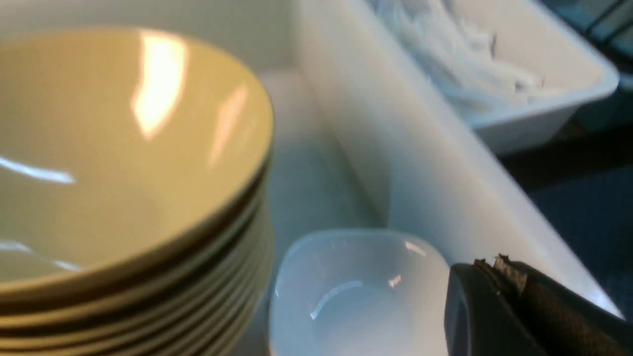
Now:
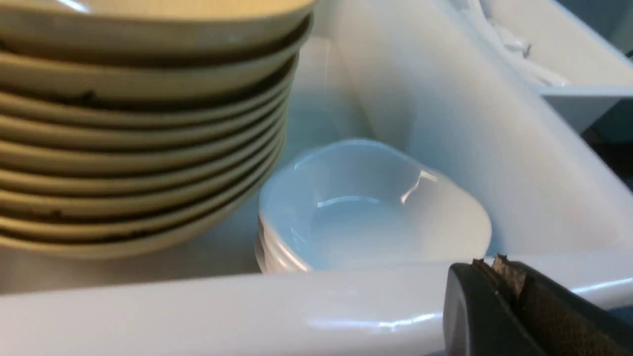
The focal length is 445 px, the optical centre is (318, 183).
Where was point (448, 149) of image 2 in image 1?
[428, 209]
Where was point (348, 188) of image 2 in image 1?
[342, 278]
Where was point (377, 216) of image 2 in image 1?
[374, 301]
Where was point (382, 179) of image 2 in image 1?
[372, 260]
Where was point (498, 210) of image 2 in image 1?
hidden
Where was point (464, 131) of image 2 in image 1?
[438, 196]
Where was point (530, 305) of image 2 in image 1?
on the gripper
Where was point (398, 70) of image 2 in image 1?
[367, 126]
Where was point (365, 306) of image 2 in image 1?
out of view
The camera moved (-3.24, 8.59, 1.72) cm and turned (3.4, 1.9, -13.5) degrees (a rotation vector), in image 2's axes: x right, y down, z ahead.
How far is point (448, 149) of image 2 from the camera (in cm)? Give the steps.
Same point in image 1: (428, 209)
Lens distortion: small
Without the rotation = (428, 209) rotated by (-3.4, -1.9, 13.5) degrees = (401, 258)
Disparity in y = 258 - 149 = 109 px
Pixels from centre = 258 - 183 = 75 px
Depth = (focal length · move down - pixels from centre · move ahead) / disparity = (445 · 8.59 - 75 · 1.72) / 109 = (3822.55 - 129) / 109 = 3693.55 / 109 = 33.9 cm
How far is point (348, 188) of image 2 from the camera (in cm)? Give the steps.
Same point in image 1: (342, 278)
Lens distortion: small
Without the rotation = (342, 278) rotated by (-3.4, -1.9, 13.5) degrees = (301, 307)
Disparity in y = 307 - 188 = 119 px
Pixels from centre = 307 - 183 = 124 px
Depth = (focal length · move down - pixels from centre · move ahead) / disparity = (445 · 8.59 - 124 · 1.72) / 119 = (3822.55 - 213.28) / 119 = 3609.27 / 119 = 30.3 cm
